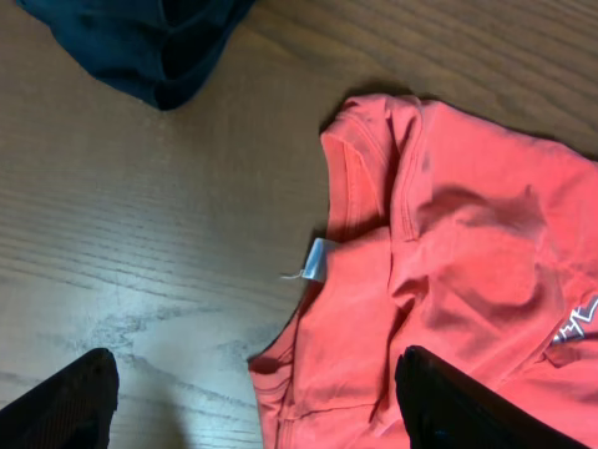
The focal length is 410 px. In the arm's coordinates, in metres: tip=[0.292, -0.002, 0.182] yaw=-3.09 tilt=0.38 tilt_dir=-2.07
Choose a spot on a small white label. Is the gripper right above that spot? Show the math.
Small white label: pixel (313, 260)
Going straight down, the gripper lands at: (199, 236)
Offset right in the picture ≈ 0.082 m
Offset up in the picture ≈ -0.019 m
Picture right, in the arm's axes = (cos(yaw), sin(yaw)) = (cos(-3.09), sin(-3.09)) = (-0.999, -0.052)
Picture up, in the arm's axes = (-sin(yaw), cos(yaw)) = (0.052, -0.999)
Move = offset right × picture right + offset up × picture up = 0.082 × (-0.999, -0.052) + (-0.019) × (0.052, -0.999) = (-0.083, 0.015) m
Target = tip + move = (0.292, -0.002) + (-0.083, 0.015) = (0.209, 0.013) m
Distance to move = √((-0.083)² + 0.015²) = 0.084 m
Lined up (within 0.02 m)? 0.084 ≥ 0.02, so no
